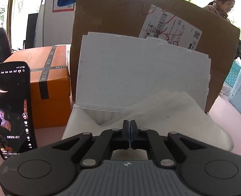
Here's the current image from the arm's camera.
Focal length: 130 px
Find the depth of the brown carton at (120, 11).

The brown carton at (120, 11) sits about 21.9 centimetres away.

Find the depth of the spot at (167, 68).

The spot at (167, 68) sits about 18.0 centimetres away.

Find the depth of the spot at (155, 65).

The spot at (155, 65) sits about 17.8 centimetres away.

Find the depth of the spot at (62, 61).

The spot at (62, 61) sits about 28.0 centimetres away.

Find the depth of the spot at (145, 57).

The spot at (145, 57) sits about 17.5 centimetres away.

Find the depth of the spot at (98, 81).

The spot at (98, 81) sits about 17.7 centimetres away.

